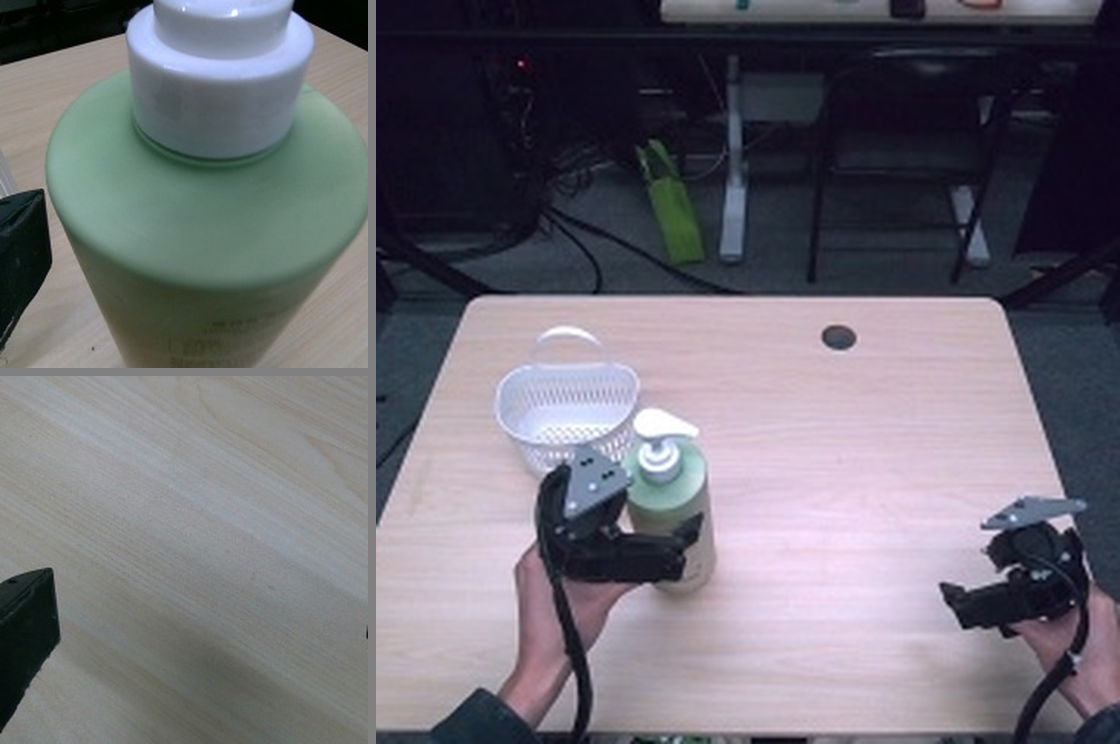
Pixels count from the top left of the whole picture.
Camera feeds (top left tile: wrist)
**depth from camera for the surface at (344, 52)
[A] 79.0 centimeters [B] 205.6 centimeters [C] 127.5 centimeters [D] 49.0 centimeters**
D

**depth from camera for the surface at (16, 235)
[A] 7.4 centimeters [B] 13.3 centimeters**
A

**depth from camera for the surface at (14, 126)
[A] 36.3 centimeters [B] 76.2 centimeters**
A

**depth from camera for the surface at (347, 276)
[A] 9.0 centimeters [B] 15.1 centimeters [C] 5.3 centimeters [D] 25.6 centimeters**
D

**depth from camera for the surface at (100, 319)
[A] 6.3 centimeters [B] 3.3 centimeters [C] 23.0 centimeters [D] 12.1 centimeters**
C

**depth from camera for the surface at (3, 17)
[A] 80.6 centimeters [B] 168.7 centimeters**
B

